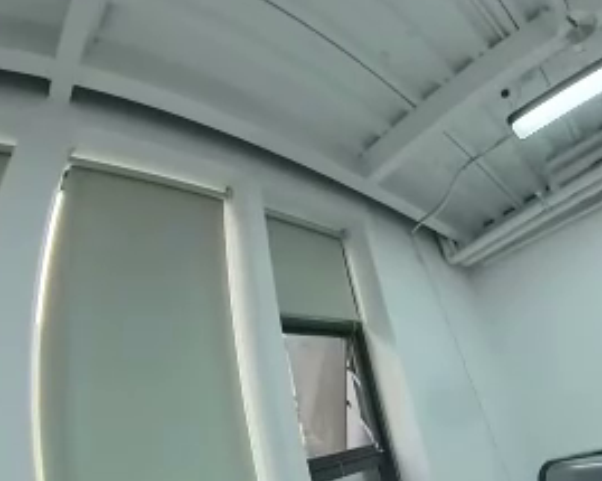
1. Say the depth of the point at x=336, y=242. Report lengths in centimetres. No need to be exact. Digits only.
217
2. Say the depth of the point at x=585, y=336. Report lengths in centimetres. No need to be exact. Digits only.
183
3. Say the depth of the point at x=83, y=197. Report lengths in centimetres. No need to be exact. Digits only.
141
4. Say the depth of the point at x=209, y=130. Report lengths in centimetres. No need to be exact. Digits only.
177
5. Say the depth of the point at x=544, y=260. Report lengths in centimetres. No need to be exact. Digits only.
224
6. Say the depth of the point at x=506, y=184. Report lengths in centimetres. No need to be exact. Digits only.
237
